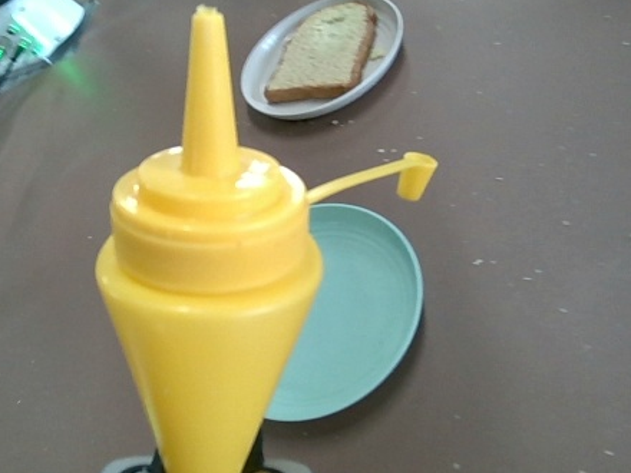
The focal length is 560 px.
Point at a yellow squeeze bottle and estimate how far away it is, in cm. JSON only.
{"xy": [210, 264], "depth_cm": 9.5}
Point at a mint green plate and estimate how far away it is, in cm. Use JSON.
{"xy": [362, 324], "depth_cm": 45.0}
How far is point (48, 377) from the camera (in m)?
0.591
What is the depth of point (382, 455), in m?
0.393
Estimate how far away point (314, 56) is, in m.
0.646
